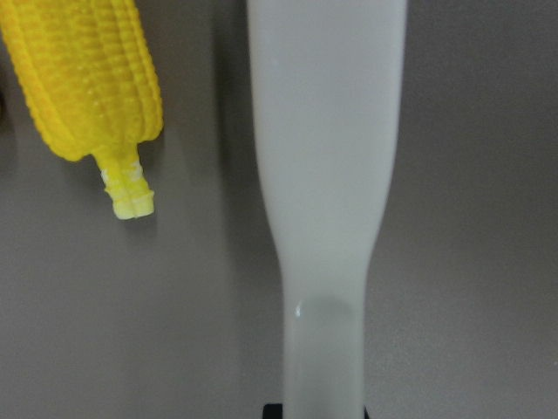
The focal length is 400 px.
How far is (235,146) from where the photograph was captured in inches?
7.68

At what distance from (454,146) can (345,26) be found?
0.117 m

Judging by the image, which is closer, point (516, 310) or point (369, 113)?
point (369, 113)

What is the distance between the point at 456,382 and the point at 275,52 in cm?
20.8

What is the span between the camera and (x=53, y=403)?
0.242 metres

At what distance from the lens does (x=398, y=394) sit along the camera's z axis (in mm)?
226

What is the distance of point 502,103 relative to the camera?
0.181 metres

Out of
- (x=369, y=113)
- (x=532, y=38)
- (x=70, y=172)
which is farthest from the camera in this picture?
(x=70, y=172)

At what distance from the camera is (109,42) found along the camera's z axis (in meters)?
0.157

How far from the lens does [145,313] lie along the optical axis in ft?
0.730

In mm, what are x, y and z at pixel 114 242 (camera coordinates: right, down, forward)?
(-87, 18, 212)

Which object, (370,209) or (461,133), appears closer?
(370,209)

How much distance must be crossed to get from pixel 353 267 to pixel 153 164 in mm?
131

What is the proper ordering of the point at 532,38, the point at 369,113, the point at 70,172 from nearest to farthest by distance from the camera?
the point at 369,113 → the point at 532,38 → the point at 70,172

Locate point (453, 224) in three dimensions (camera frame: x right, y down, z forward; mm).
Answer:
(85, 8, 198)

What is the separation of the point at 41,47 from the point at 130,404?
197 millimetres

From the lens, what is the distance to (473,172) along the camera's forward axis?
0.626 feet

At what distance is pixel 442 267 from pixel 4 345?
0.250 meters

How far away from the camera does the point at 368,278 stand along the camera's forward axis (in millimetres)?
208

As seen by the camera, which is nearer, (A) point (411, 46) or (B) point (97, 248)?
(A) point (411, 46)

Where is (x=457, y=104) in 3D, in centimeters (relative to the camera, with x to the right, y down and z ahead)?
(8.0, -4.7, 18.3)

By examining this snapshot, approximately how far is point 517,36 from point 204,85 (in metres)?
0.140

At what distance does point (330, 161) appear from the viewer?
3.88 inches
